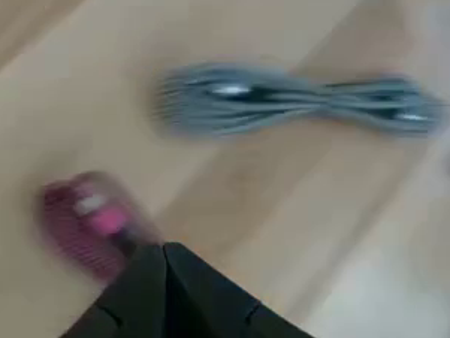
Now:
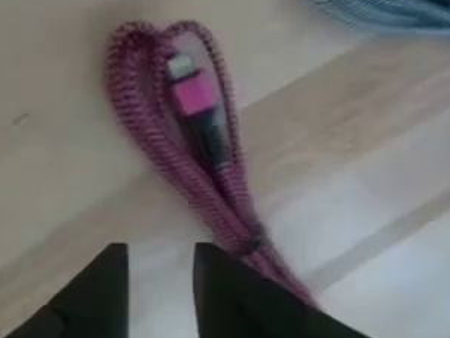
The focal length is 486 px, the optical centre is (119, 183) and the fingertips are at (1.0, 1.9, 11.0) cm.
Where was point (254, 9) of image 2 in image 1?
[138, 146]
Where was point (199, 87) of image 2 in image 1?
[111, 212]
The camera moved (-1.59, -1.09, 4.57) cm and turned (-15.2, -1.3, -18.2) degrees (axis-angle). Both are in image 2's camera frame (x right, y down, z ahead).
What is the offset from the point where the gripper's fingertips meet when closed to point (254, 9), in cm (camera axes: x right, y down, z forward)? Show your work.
Same point in image 1: (138, 146)
Lens distortion: small
With the camera's turn undone = (138, 146) rotated by (15.2, 1.3, 18.2) degrees = (183, 23)
Parallax in x = 183 - 254 = -71 px
Pixels from centre = 183 - 119 = 64 px
Depth = (focal length × move right - pixels from centre × move ahead) / parallax = (486 × (-1.59) - 64 × 4.57) / (-71) = (-772.74 - 292.48) / (-71) = -1065.22 / (-71) = 15.0 cm
Right of the camera = (x - centre x) × depth / focal length = (254 - 119) × 15.0 / 486 = 4.2 cm
Down from the camera = (y - centre y) × depth / focal length = (9 - 183) × 15.0 / 486 = -5.4 cm
Offset = (right, down, depth) - fingertips = (4.2, -5.4, 15.0) - (1.0, 1.9, 11.0) = (3.2, -7.3, 4.0) cm
Between the fingers? no
